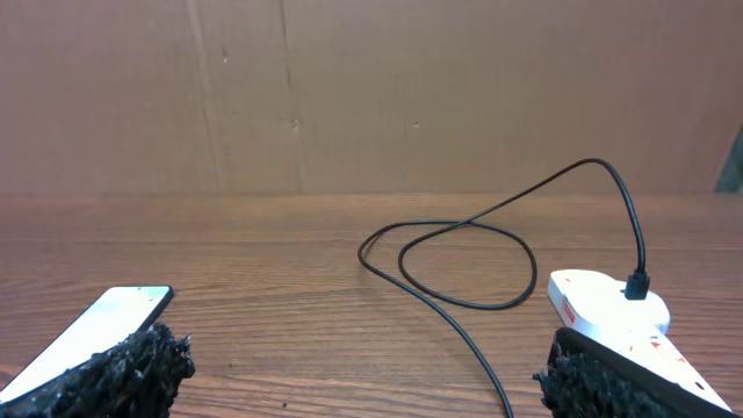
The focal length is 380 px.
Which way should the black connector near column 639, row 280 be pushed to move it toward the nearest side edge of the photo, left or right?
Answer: right
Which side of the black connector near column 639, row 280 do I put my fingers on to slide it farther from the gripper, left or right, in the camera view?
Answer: left
